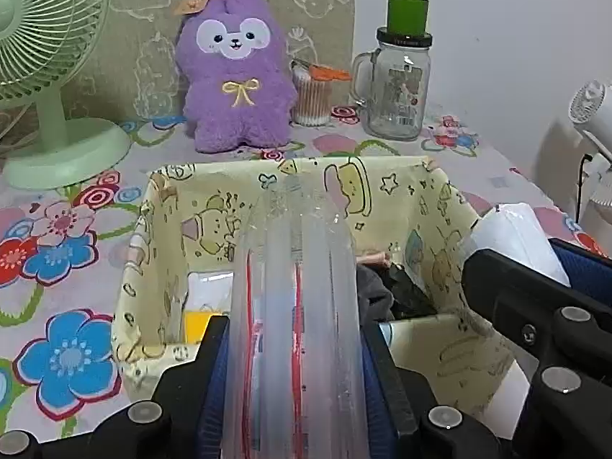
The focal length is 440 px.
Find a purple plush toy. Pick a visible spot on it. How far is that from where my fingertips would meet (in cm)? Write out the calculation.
Where the fingertips would meet: at (289, 331), depth ≈ 13.1 cm
Purple plush toy: at (232, 49), depth ≈ 50.1 cm
Ahead = object depth - fingertip depth = 50.1 - 13.1 = 37.0 cm
Right of the fingertips ≈ -6.9 cm
Down from the fingertips ≈ -23.4 cm
Straight-line distance = sqrt(ahead^2 + right^2 + down^2) = sqrt(37.0^2 + (-6.9)^2 + (-23.4)^2) = 44.3 cm
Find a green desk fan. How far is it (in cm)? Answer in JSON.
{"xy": [7, 0], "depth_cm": 29.9}
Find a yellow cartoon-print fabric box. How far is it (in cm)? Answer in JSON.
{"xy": [403, 208], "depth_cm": 31.8}
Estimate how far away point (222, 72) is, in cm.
49.8
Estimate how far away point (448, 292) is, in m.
0.27
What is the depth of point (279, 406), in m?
0.09
